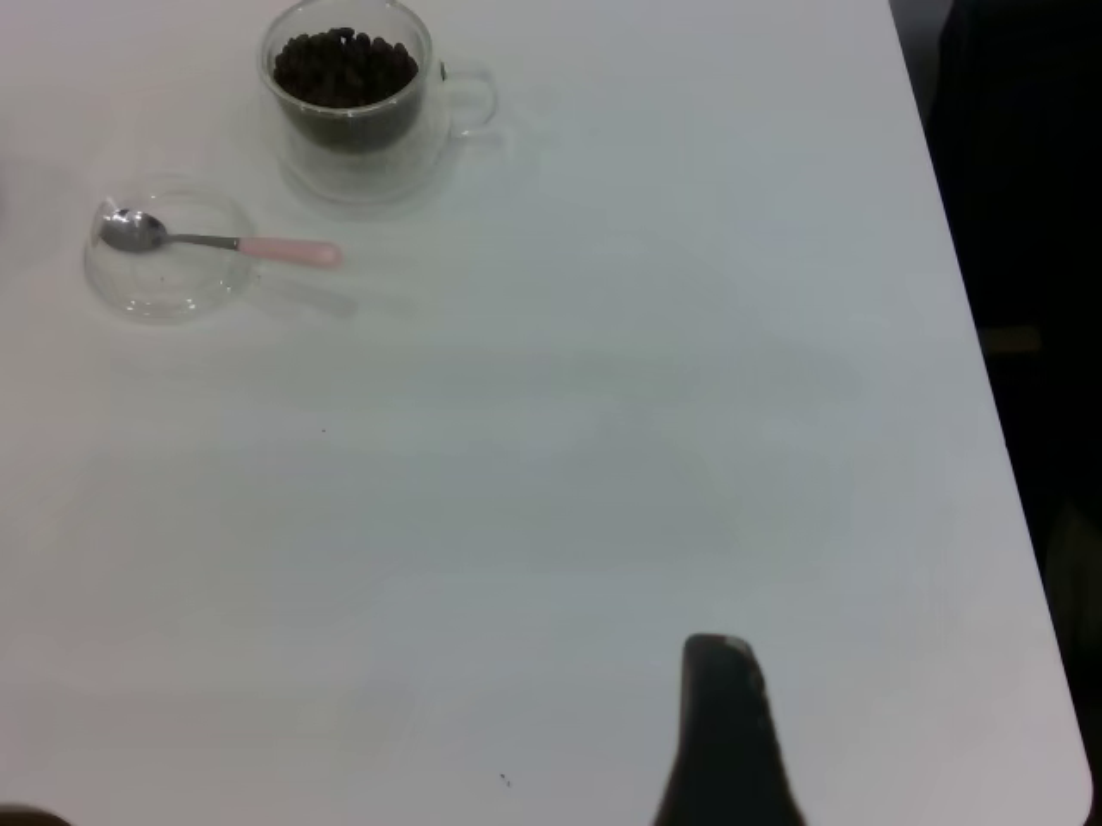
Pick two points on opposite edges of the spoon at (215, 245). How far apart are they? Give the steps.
Real size ≈ 12.8 cm
Edge pixels: (102, 226), (337, 266)
Size in the image = √((337 - 102)² + (266 - 226)²) = 238 px
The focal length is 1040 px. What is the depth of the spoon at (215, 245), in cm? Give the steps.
Depth = focal length × real size / size in the image = 1040 × 12.8 / 238 = 55.9 cm
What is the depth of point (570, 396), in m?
0.530
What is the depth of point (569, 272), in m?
0.566
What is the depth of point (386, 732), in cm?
44.7
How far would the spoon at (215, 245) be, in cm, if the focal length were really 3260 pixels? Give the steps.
Depth = focal length × real size / size in the image = 3260 × 12.8 / 238 = 175.3 cm
